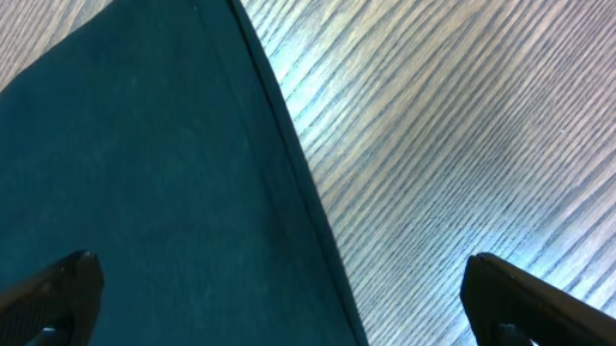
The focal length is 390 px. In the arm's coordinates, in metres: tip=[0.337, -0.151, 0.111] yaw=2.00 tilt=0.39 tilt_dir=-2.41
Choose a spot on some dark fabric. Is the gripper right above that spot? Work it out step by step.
Dark fabric: pixel (126, 159)
Where the gripper would land: (309, 182)
Offset right in the image: about -0.104 m
Offset up in the image: about 0.010 m
Image right, in the arm's axes = (cos(yaw), sin(yaw)) = (cos(2.00), sin(2.00)) = (-0.416, 0.909)
Image up, in the arm's axes = (-sin(yaw), cos(yaw)) = (-0.909, -0.416)
Move = offset right * image right + offset up * image up = -0.104 * (-0.416, 0.909) + 0.010 * (-0.909, -0.416) = (0.034, -0.099) m
Goal = tip + move = (0.337, -0.151) + (0.034, -0.099) = (0.371, -0.250) m
Distance to move = sqrt(0.034^2 + (-0.099)^2) = 0.105 m
Lined up (within 0.02 m)? 0.105 >= 0.02, so no
